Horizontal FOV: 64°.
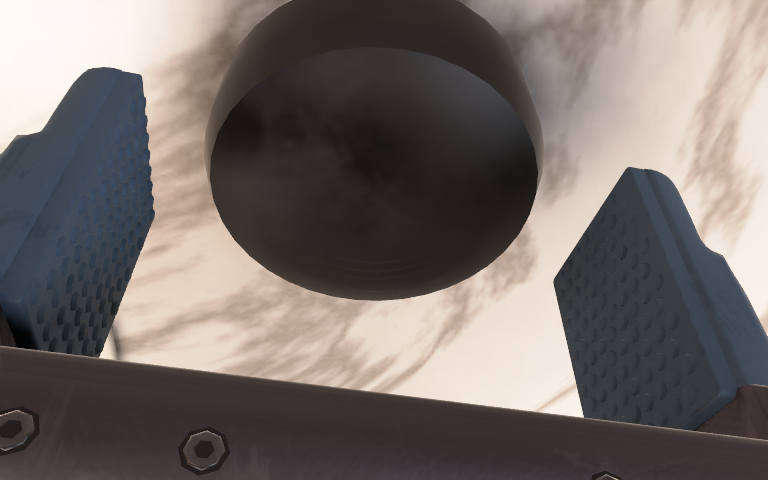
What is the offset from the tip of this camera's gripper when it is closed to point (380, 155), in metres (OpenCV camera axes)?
(0.000, -0.008, 0.002)

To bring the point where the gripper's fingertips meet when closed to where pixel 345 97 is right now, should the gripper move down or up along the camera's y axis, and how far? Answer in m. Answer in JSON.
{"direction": "up", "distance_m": 0.019}

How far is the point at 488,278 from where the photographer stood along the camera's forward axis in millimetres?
212

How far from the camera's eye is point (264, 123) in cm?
13.2

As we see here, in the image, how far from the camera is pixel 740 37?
15.0 cm

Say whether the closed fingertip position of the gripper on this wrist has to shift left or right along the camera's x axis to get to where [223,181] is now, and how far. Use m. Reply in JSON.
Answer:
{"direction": "left", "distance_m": 0.037}

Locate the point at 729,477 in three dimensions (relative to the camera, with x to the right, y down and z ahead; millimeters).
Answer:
(40, 28, 71)

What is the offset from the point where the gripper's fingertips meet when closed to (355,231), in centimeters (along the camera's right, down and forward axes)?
(-0.6, 0.8, 1.8)

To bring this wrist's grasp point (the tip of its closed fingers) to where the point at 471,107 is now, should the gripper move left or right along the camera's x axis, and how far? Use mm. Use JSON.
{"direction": "right", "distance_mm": 20}

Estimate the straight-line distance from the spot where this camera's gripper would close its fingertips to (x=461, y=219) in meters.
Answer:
0.03

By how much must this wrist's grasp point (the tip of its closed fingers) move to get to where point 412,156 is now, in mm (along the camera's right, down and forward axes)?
(7, -8, 2)

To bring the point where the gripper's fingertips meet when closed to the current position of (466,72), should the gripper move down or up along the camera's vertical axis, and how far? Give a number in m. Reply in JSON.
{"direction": "up", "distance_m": 0.025}

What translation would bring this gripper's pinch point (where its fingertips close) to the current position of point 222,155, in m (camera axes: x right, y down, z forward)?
(-0.036, -0.009, 0.010)

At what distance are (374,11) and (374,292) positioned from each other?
75 mm

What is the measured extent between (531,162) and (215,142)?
0.07 metres

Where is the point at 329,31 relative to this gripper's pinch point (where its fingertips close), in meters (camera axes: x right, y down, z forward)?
(-0.010, -0.033, -0.005)

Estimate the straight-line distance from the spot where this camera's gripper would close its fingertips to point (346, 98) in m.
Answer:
0.02

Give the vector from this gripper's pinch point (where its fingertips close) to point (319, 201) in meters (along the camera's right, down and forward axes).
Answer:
(-0.014, 0.001, 0.011)

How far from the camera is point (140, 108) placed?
0.365 ft

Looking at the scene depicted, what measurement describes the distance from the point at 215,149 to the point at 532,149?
7.3 centimetres
